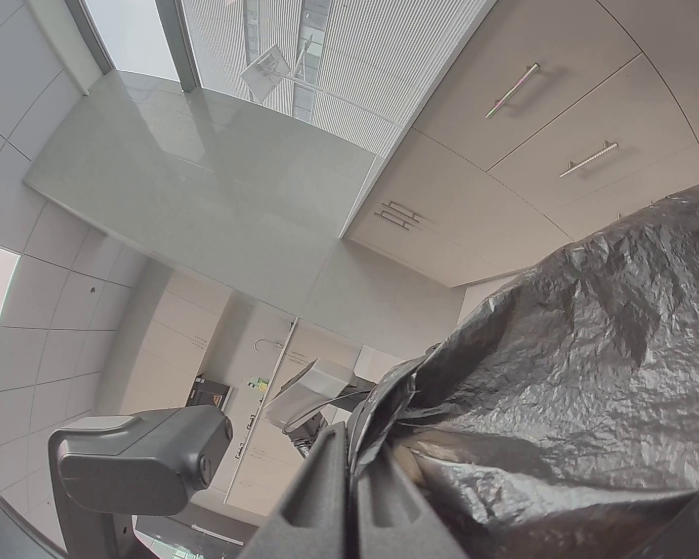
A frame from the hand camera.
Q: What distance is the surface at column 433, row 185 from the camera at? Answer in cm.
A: about 73.1 cm
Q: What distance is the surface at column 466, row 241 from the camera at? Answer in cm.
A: about 93.5 cm
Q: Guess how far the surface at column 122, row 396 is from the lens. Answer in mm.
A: about 2164 mm
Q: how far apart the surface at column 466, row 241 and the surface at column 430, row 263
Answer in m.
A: about 0.306 m
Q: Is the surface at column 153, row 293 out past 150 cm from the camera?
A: yes
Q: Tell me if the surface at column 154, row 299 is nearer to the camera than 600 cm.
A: yes
